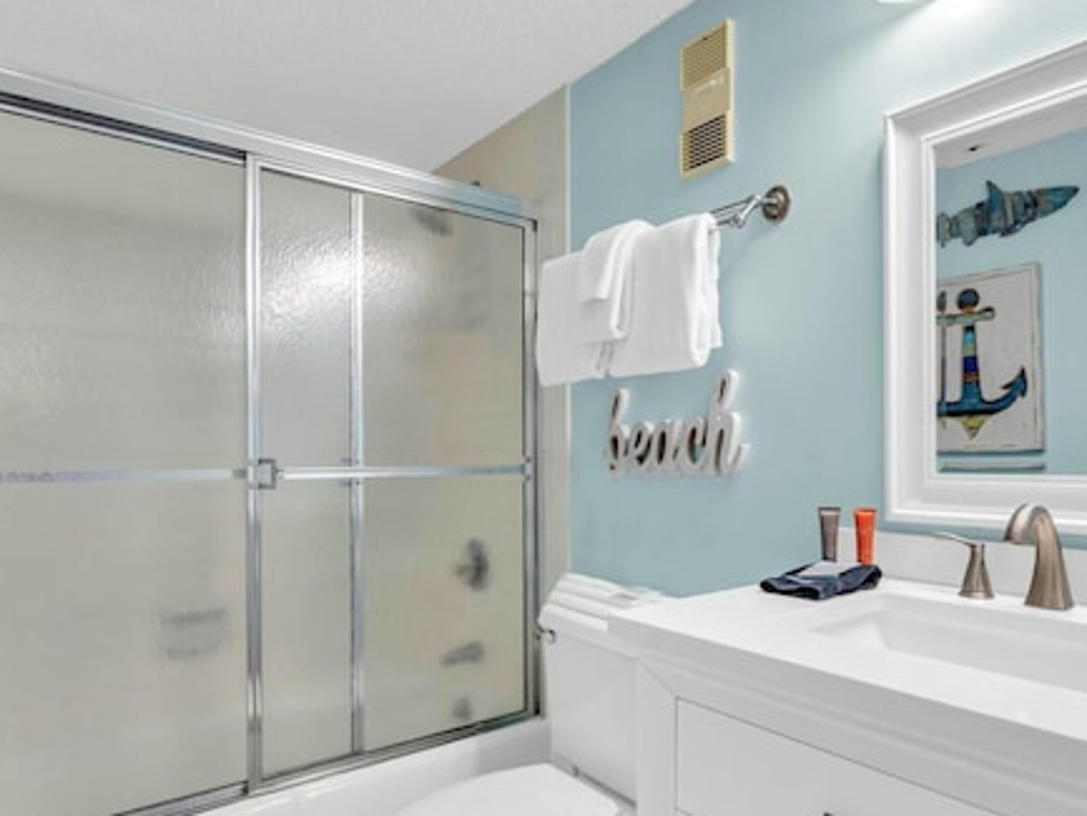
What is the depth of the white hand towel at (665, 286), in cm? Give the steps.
Edges: (668, 221), (667, 374)
Real size ≈ 32.3 cm
Apparent size = sqrt((668 - 667)^2 + (374 - 221)^2) = 153 px
Focal length ≈ 720 px
Distance = focal length * real size / apparent size = 720 * 32.3 / 153 = 152.0 cm
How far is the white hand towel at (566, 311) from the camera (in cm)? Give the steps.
Edges: (557, 257), (575, 384)
Real size ≈ 31.8 cm
Apparent size = sqrt((575 - 557)^2 + (384 - 257)^2) = 128 px
Distance = focal length * real size / apparent size = 720 * 31.8 / 128 = 178.9 cm
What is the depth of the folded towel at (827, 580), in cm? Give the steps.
Edges: (759, 582), (879, 582)
Real size ≈ 19.5 cm
Apparent size = 879 - 759 = 120 px
Distance = focal length * real size / apparent size = 720 * 19.5 / 120 = 117.0 cm
